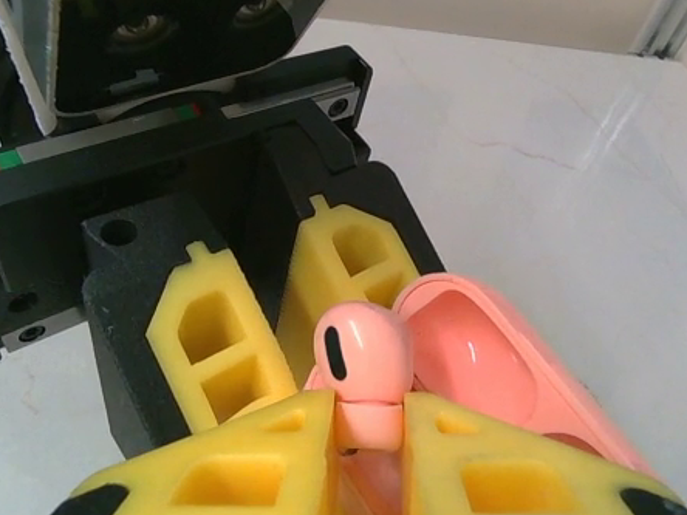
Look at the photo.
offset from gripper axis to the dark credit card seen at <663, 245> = Can't see any dark credit card.
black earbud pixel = Not in the image.
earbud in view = Yes.
